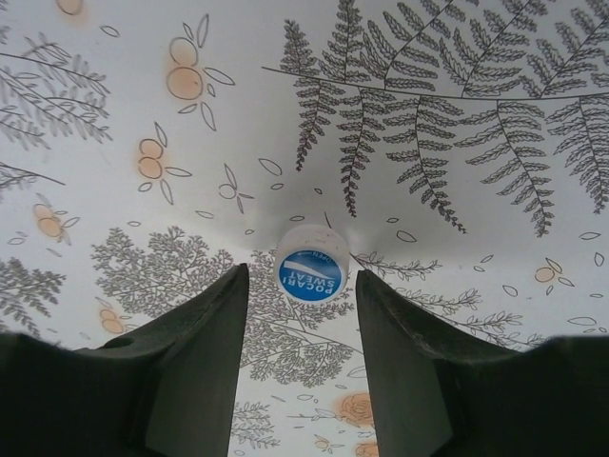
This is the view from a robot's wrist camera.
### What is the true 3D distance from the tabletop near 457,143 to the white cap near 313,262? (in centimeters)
approx. 6.5 cm

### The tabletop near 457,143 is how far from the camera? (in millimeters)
approx. 129 mm

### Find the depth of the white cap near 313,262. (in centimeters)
approx. 13.4 cm

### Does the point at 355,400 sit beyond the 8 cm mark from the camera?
yes

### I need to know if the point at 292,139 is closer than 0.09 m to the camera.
no

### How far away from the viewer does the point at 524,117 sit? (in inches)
approx. 4.8 in

